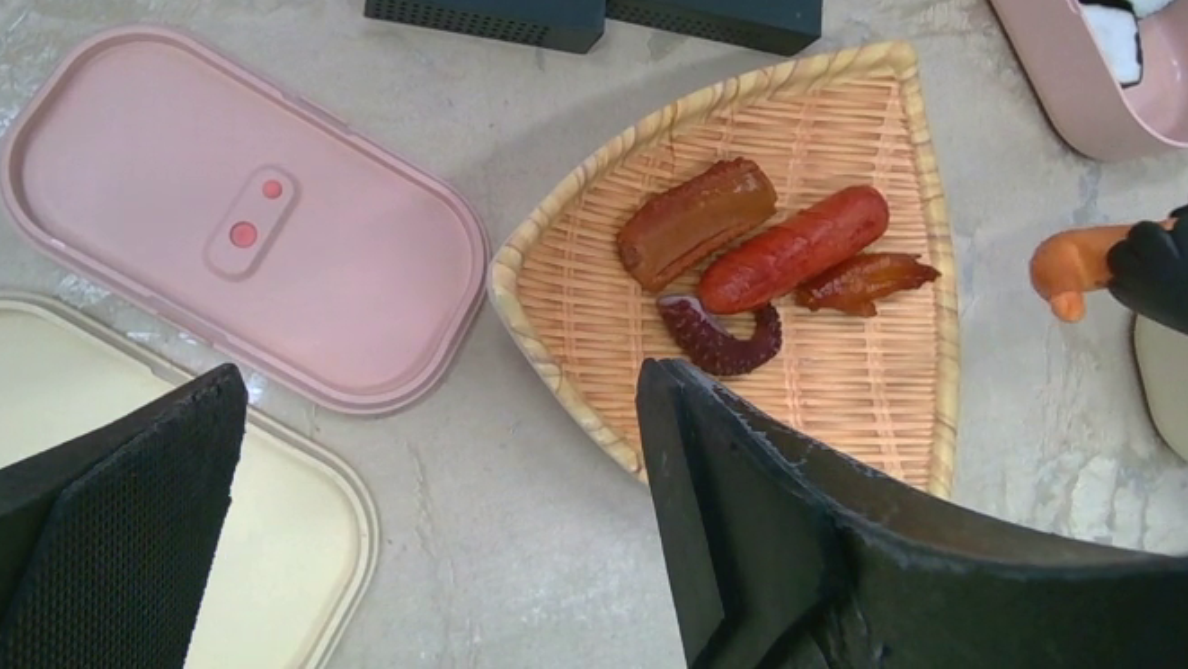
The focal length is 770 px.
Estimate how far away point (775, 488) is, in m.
0.09
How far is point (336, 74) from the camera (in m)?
0.32
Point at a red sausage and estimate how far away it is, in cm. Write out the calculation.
Location: (815, 241)
Edge pixels: (778, 225), (808, 278)
Apparent span = sqrt((808 - 778)^2 + (278 - 225)^2) = 61 px
Real span ≈ 2.6 cm
Depth = focal length * real span / apparent span = 770 * 2.6 / 61 = 32.8 cm
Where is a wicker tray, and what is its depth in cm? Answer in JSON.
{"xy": [818, 115], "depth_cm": 34.2}
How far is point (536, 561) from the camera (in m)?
0.31
